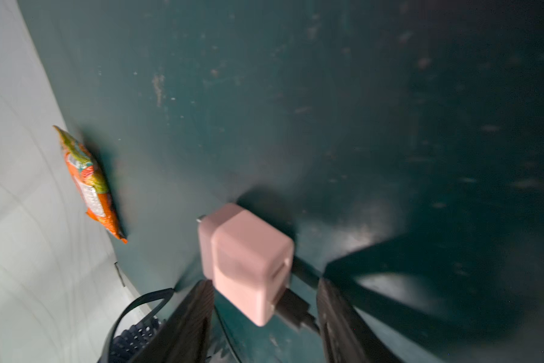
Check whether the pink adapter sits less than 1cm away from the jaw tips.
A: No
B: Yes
A
